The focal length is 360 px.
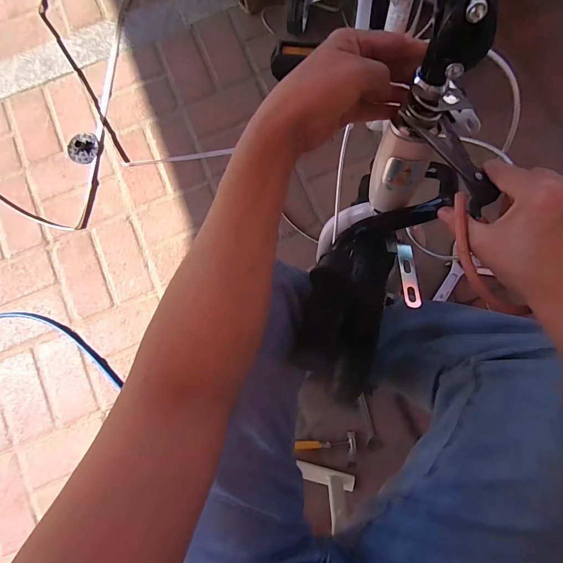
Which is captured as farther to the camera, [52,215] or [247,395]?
[52,215]

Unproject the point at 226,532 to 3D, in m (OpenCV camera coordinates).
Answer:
(-0.050, 0.232, 0.343)

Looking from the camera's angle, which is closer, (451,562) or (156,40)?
(451,562)

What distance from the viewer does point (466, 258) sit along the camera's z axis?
11.12 inches

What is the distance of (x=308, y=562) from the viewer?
0.362 meters

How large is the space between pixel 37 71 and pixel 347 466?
1.152m

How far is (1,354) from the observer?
836 millimetres

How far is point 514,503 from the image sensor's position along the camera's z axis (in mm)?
309

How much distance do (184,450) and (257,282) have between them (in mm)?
119

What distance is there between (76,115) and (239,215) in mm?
828

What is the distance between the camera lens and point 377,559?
0.378m

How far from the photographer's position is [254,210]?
0.259 m

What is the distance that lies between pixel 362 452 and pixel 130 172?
810 millimetres

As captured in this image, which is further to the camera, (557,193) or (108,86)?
(108,86)

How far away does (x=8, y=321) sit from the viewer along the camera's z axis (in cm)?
83.6

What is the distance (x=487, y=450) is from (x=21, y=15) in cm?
125.2

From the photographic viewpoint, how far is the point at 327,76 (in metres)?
0.241

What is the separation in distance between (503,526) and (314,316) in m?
0.241

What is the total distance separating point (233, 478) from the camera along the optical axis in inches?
13.21

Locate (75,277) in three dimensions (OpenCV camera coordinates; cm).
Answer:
(-46.5, -1.1, 82.8)

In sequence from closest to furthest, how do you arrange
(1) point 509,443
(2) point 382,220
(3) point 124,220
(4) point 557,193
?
(4) point 557,193
(1) point 509,443
(2) point 382,220
(3) point 124,220

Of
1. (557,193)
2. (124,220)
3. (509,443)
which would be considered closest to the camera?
(557,193)

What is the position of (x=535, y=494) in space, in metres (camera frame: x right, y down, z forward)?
(0.214, 0.178, 0.304)
